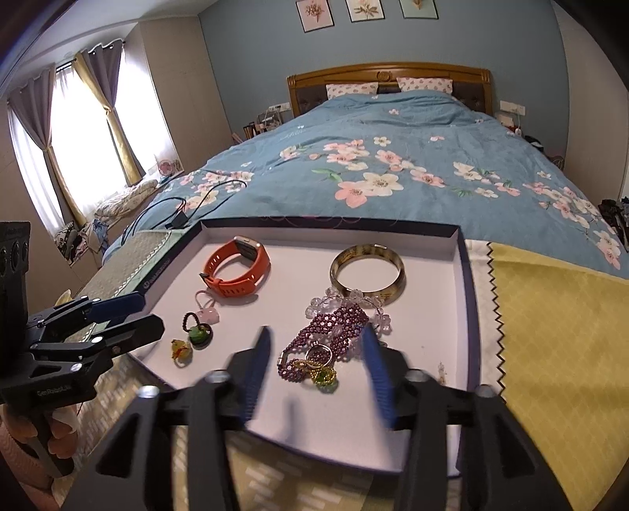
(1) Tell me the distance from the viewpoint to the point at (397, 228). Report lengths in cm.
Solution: 20 centimeters
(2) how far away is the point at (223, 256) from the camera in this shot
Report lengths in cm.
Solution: 25 centimeters
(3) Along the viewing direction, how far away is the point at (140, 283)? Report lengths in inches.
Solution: 8 inches
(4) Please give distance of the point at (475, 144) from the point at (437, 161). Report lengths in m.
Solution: 0.34 meters
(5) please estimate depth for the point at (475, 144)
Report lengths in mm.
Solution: 702 millimeters
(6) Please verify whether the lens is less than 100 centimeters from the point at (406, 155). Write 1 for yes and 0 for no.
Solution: 1
